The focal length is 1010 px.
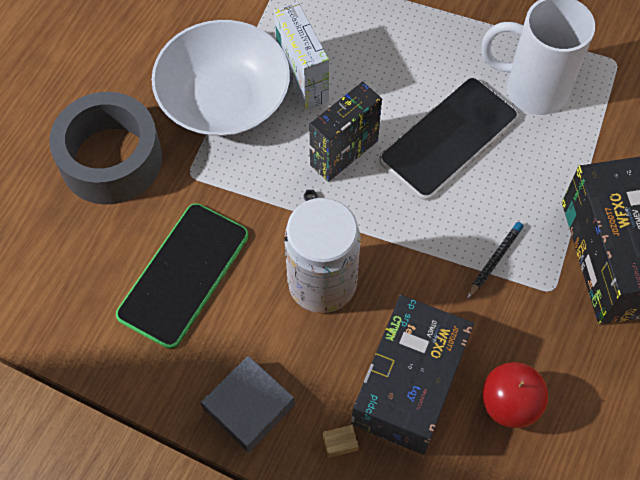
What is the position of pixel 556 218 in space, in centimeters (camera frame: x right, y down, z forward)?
(24.3, -2.2, 103.3)

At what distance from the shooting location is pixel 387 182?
3.449 feet

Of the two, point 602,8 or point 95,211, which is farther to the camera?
point 602,8

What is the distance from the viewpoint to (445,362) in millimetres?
906

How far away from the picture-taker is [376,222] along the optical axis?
1.031 m

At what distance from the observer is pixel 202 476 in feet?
5.694

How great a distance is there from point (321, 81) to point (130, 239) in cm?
25.7

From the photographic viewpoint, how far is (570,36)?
1051 millimetres

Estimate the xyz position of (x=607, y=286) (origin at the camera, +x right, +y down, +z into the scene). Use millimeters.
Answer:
(269, 43, 941)

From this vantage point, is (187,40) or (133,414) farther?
(187,40)

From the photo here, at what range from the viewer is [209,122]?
107.8 centimetres

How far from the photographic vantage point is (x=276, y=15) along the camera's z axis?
1.047 metres

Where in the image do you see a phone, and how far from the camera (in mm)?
[448, 138], 1065 mm

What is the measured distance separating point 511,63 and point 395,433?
424mm

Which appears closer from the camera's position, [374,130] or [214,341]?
[214,341]

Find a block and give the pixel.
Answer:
(340, 441)

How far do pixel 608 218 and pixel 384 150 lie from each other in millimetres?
244

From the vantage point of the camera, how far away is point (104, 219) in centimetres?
103.4

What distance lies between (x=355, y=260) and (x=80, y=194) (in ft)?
1.020
